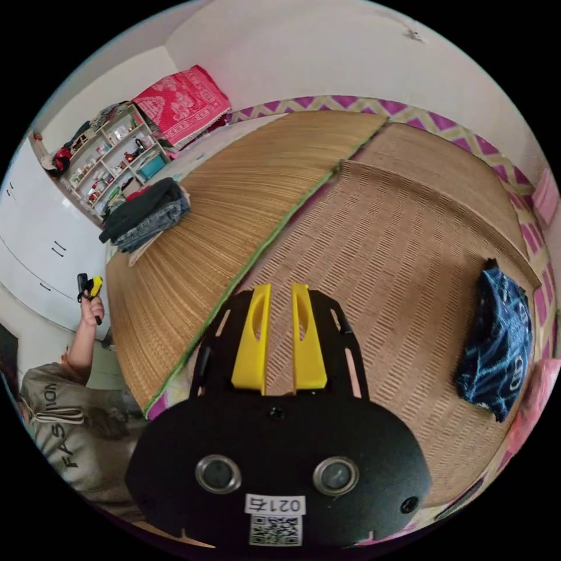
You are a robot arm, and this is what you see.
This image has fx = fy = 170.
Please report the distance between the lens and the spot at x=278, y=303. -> ~345 mm
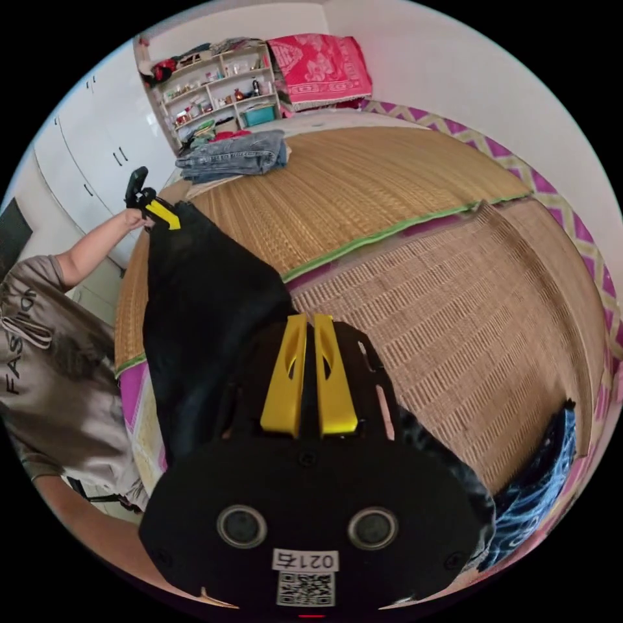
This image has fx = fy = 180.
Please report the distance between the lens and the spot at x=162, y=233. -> ~390 mm
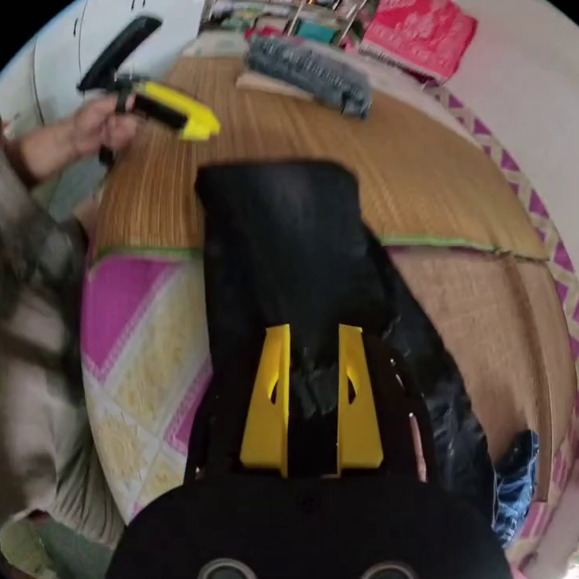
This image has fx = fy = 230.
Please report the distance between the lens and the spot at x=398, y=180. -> ~481 mm
